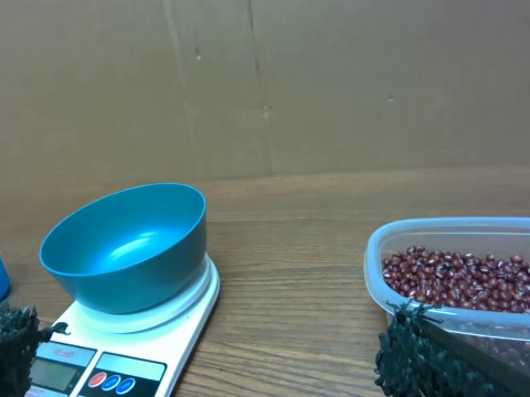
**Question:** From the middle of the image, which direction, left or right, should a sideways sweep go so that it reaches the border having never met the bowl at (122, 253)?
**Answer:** right

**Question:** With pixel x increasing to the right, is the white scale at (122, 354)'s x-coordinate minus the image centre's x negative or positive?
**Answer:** negative

